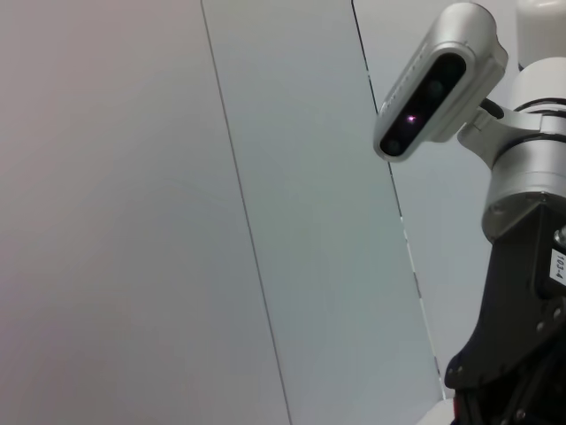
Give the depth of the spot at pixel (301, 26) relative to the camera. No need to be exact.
744 mm
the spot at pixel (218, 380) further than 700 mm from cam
no
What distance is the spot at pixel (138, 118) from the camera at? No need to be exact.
494 mm
